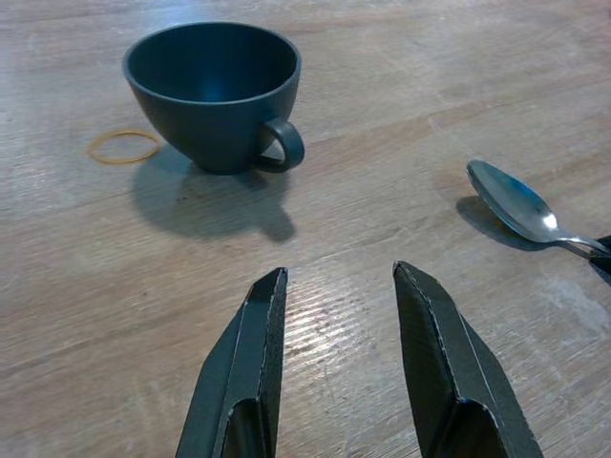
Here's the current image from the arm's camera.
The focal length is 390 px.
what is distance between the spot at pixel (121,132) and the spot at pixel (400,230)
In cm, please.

19.9

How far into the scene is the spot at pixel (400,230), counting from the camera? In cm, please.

22.0

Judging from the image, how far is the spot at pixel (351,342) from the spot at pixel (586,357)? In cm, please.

10.7

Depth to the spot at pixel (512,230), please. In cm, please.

22.6

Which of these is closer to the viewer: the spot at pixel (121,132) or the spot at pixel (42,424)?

spot at pixel (42,424)

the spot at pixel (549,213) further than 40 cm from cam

no

